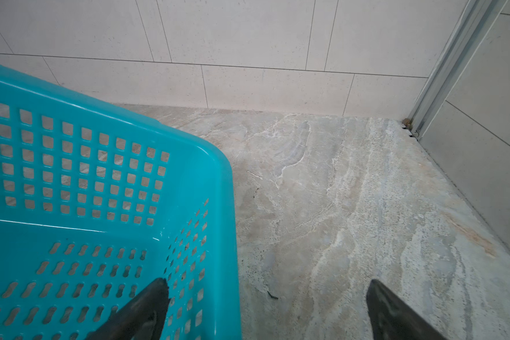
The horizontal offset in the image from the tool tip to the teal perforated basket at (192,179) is 6.1 cm to the left.
